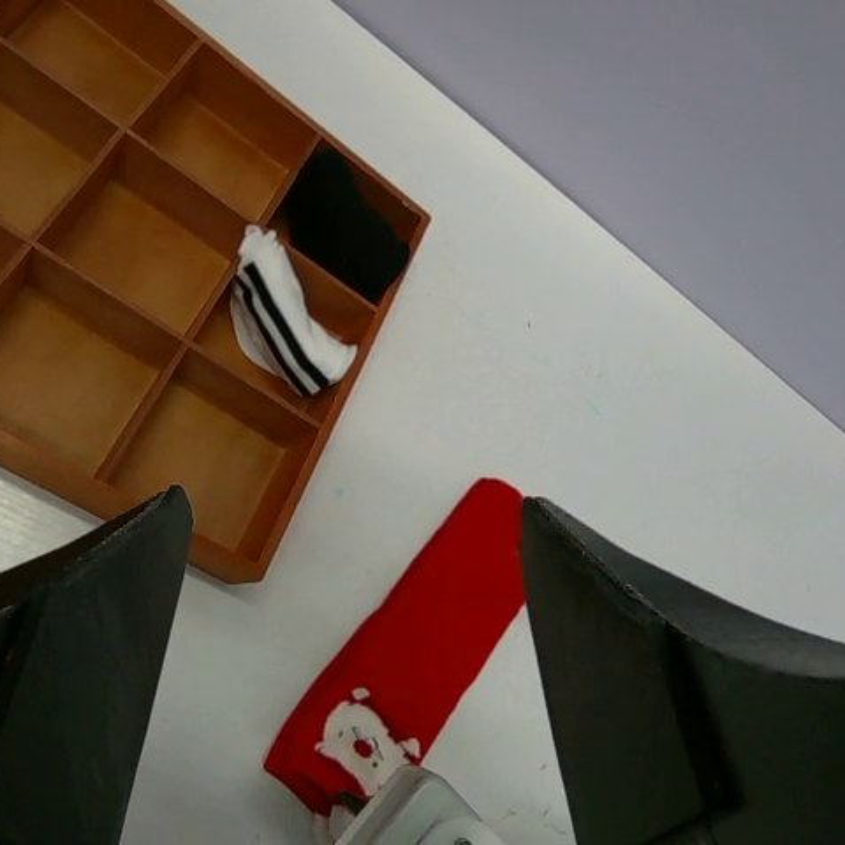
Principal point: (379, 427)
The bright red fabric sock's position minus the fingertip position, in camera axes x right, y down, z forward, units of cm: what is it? (0.2, 14.7, 24.5)
